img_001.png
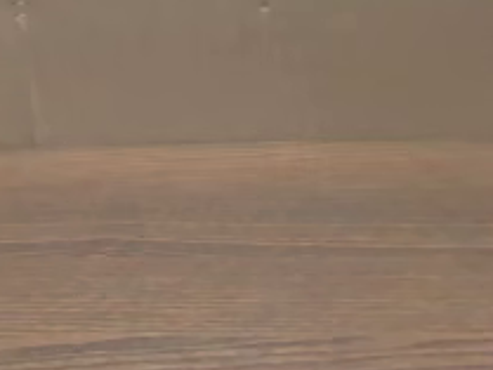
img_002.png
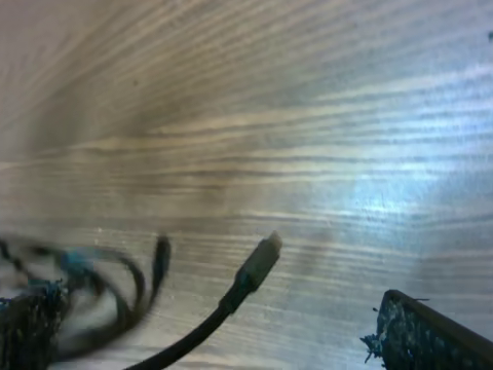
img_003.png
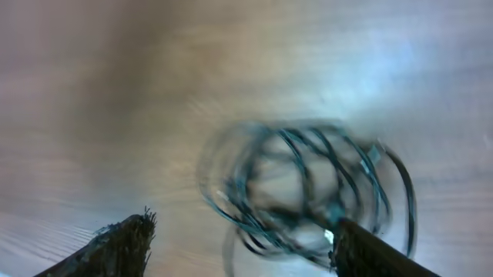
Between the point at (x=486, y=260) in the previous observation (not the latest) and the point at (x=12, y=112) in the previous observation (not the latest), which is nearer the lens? the point at (x=486, y=260) in the previous observation (not the latest)
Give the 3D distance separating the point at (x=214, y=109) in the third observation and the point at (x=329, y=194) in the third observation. about 15.9 centimetres
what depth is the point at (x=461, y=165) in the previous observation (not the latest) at about 17.3 centimetres
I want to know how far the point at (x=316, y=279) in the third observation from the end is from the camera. about 45.6 centimetres
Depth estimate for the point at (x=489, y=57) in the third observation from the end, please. about 61.1 centimetres
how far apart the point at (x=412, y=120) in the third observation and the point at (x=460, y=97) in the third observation about 3.9 centimetres
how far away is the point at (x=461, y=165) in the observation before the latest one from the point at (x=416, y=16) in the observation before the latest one about 8.3 centimetres
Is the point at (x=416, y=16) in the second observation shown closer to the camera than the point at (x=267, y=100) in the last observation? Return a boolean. true
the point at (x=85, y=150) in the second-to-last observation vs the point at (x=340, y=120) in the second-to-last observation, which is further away the point at (x=85, y=150) in the second-to-last observation
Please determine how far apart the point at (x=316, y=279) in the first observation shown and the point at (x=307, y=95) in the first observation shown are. about 21.0 centimetres
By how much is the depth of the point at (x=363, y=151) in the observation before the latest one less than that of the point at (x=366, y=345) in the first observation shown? 20.8 centimetres
